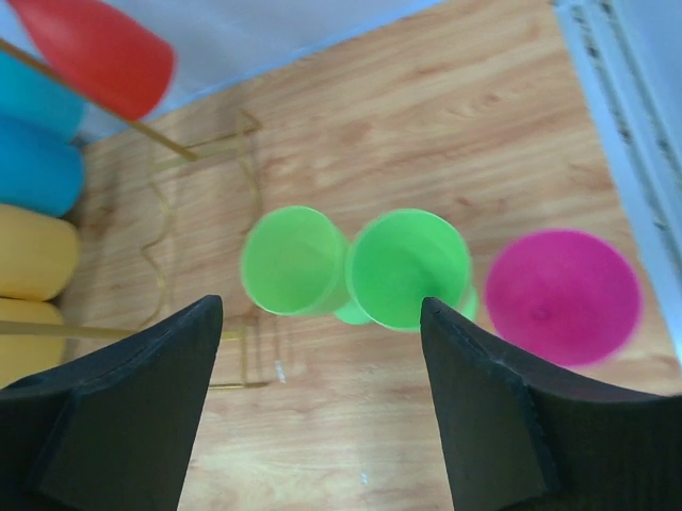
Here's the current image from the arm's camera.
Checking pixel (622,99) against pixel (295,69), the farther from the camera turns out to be pixel (295,69).
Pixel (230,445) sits 47.2 centimetres from the camera.
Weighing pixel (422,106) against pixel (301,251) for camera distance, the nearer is pixel (301,251).
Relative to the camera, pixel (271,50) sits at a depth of 55.9 centimetres.
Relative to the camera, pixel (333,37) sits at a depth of 55.0 centimetres.
